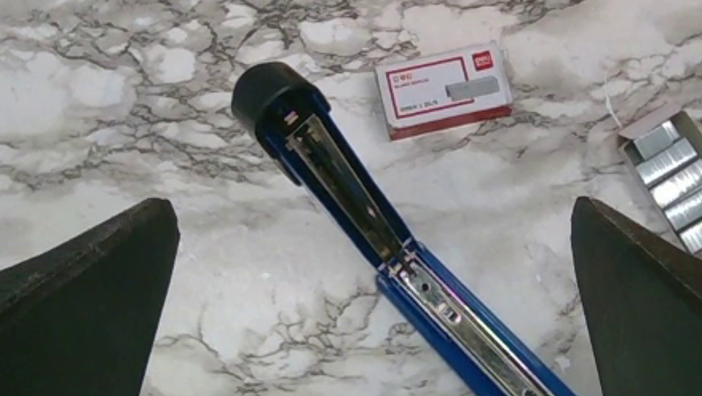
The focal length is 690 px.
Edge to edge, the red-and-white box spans 4.0cm.
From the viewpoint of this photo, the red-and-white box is 36.9cm away.
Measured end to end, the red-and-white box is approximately 6.7cm.
